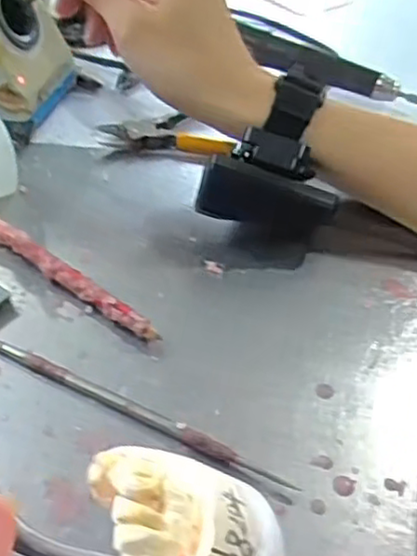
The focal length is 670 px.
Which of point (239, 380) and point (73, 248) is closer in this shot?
point (239, 380)

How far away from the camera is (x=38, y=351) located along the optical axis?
11.58 inches

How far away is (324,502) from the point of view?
253 millimetres

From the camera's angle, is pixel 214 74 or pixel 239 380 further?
pixel 214 74

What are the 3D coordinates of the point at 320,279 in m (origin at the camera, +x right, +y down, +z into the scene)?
(0.058, 0.001, 0.347)

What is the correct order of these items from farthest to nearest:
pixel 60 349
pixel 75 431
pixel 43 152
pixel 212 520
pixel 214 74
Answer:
1. pixel 43 152
2. pixel 214 74
3. pixel 60 349
4. pixel 75 431
5. pixel 212 520

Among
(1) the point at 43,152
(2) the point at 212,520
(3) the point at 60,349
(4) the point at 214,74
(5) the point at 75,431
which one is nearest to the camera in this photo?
(2) the point at 212,520

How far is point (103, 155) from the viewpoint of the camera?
1.370 ft

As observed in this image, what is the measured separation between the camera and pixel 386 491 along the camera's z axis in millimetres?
259

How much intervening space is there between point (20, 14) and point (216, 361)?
0.26m

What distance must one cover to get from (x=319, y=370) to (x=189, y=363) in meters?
0.06

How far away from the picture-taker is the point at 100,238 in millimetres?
360

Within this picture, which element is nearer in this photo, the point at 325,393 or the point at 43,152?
the point at 325,393

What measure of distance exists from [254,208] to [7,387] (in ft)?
0.51

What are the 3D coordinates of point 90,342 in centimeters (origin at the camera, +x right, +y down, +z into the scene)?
(-5.3, 2.9, 30.1)

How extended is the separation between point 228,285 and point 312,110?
102mm

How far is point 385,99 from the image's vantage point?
1.567ft

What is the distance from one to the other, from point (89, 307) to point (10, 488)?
0.10 m

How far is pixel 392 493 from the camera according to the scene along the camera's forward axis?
25.8 centimetres

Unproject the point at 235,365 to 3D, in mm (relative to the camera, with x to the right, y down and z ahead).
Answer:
(12, 39, 296)

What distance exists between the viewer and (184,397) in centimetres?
28.3

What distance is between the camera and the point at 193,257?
349 millimetres
